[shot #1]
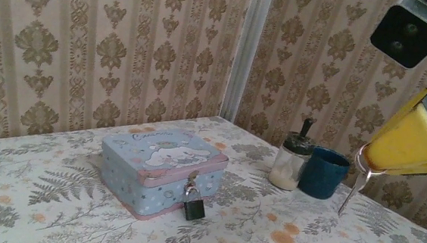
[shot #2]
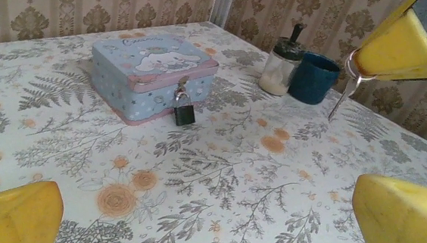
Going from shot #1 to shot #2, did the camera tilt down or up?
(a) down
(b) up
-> (a)
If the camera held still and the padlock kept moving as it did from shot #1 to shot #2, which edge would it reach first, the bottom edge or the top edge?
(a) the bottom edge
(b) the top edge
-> (b)
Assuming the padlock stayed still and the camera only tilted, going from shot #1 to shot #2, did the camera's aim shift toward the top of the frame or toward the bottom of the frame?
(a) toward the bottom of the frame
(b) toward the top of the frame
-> (a)
